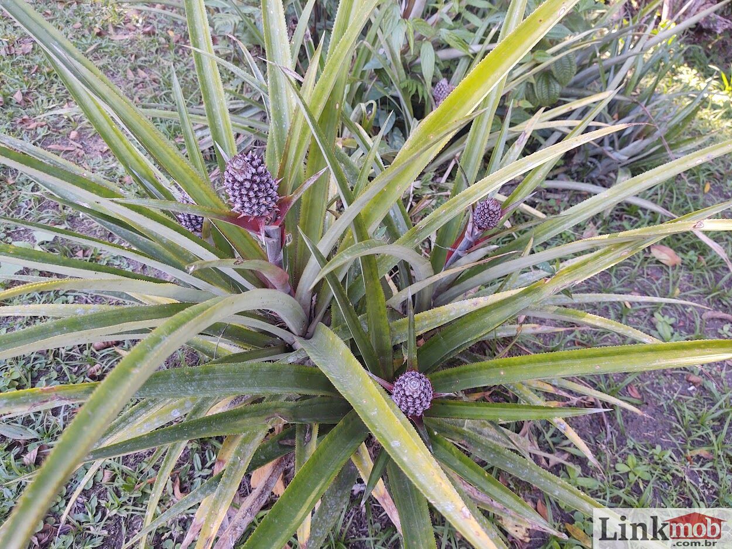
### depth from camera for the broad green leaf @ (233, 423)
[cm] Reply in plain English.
71.0 cm from the camera.

